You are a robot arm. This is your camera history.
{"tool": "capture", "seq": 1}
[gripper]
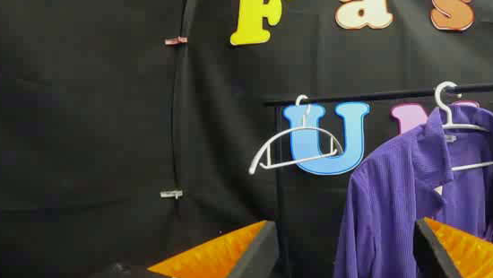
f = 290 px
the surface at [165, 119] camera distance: 1199 mm
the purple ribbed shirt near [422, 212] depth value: 469 mm
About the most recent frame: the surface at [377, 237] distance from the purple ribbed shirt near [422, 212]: 106 mm
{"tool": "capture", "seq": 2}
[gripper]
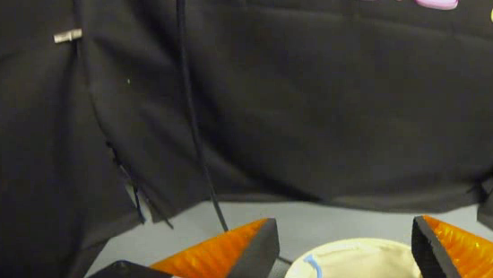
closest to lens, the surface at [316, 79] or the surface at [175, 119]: the surface at [316, 79]
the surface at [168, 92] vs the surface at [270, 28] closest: the surface at [270, 28]
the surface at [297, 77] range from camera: 761 mm
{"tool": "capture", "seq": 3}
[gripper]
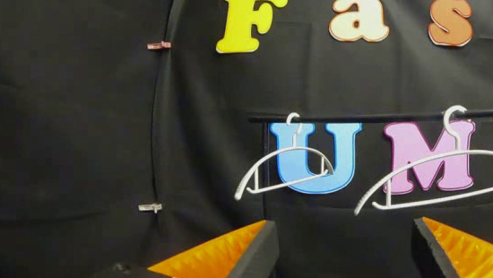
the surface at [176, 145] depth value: 1129 mm
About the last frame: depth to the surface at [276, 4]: 995 mm
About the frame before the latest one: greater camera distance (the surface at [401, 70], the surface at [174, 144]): the surface at [174, 144]
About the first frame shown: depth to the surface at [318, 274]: 1175 mm
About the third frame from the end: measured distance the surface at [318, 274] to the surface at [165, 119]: 1016 mm
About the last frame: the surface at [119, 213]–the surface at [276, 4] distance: 1070 mm
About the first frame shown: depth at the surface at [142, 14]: 1013 mm
